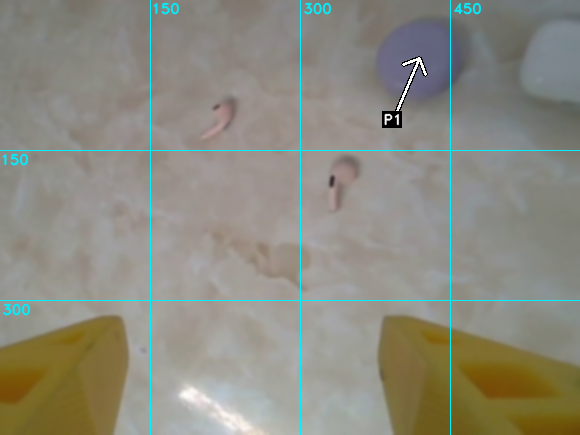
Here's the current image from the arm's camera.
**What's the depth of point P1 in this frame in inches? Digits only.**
10.4

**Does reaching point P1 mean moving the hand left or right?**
right

